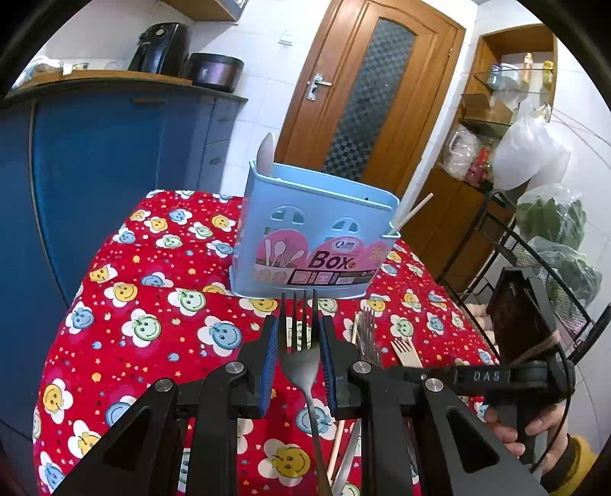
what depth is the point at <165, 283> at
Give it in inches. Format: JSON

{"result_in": 9.3}

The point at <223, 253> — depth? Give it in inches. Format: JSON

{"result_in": 12.2}

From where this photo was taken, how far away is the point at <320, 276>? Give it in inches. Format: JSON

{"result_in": 10.6}

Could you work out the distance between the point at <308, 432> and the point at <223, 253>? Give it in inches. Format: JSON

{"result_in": 9.5}

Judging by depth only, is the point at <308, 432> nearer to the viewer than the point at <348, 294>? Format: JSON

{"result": true}

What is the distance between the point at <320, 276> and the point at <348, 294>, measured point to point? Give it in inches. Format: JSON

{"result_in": 2.7}

